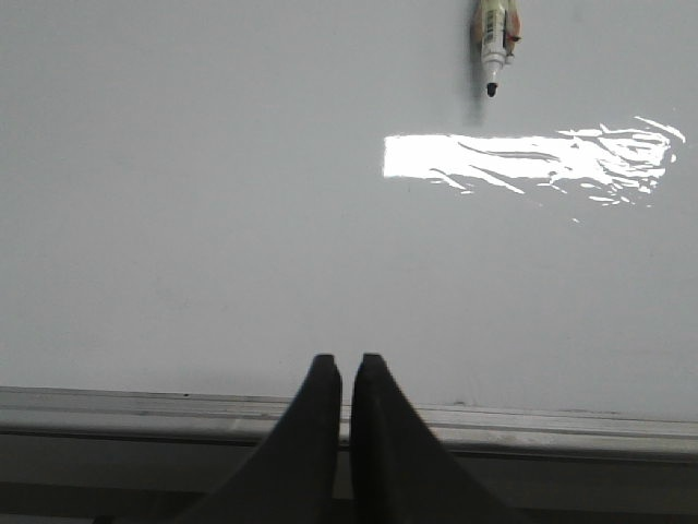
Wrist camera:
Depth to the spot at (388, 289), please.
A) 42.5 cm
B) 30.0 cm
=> B
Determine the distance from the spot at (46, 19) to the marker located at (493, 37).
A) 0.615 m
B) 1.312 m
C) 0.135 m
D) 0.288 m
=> D
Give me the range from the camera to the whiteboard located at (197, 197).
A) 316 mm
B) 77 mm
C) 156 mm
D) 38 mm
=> A
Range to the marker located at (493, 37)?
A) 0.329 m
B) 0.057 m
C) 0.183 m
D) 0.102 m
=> A
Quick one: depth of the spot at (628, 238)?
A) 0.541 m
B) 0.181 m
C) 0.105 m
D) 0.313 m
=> D
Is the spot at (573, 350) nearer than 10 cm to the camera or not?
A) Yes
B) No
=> B
